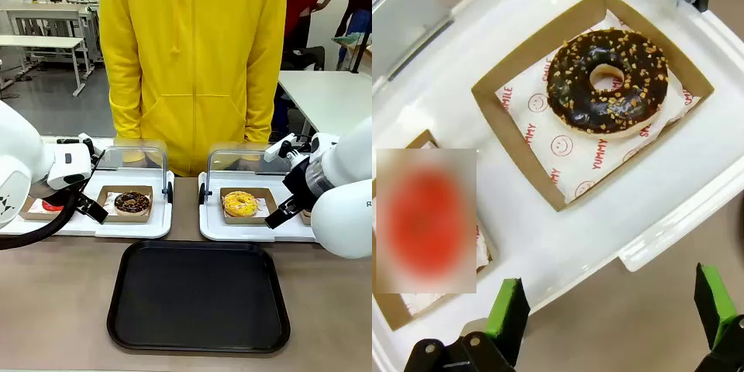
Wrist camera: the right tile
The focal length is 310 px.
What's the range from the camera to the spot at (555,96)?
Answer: approximately 22.2 cm
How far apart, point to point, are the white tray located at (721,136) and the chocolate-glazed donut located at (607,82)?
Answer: approximately 10.0 cm
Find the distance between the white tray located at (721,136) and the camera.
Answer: approximately 21.4 cm
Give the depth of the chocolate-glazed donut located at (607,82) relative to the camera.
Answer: approximately 23.7 cm
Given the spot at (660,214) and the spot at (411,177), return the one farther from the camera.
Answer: the spot at (411,177)
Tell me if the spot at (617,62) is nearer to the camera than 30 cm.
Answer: yes
